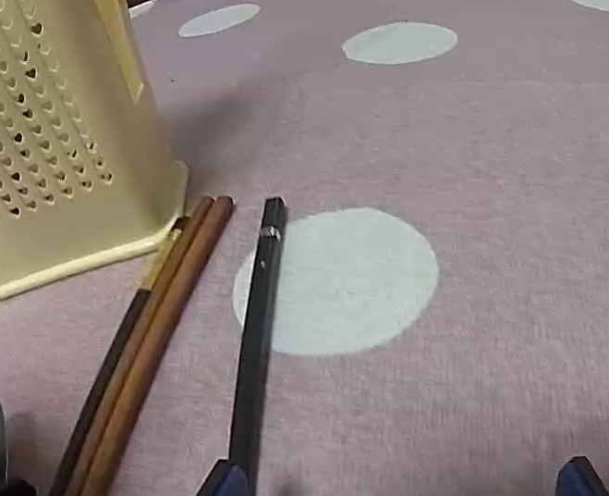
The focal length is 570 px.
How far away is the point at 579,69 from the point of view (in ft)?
0.90

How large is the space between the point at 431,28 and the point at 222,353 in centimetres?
26.5

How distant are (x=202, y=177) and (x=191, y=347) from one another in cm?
10.3

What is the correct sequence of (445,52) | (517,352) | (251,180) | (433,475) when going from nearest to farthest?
(433,475) < (517,352) < (251,180) < (445,52)

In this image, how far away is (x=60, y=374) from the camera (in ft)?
0.64

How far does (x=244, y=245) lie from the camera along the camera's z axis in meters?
0.22

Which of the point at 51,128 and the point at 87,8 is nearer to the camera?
the point at 87,8

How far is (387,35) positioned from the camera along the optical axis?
0.35 m

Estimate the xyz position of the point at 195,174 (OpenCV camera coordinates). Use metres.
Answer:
(-0.053, -0.036, 0.268)

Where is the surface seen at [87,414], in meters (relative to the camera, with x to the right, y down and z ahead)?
(-0.072, 0.051, 0.171)

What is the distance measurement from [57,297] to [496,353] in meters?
0.18

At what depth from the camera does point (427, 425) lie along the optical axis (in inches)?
5.67

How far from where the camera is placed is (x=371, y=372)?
0.529 ft

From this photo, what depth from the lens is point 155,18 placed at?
0.52 m

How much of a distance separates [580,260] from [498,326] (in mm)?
41

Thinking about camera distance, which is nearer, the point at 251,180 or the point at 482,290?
the point at 482,290

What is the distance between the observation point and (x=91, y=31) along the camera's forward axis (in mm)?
176
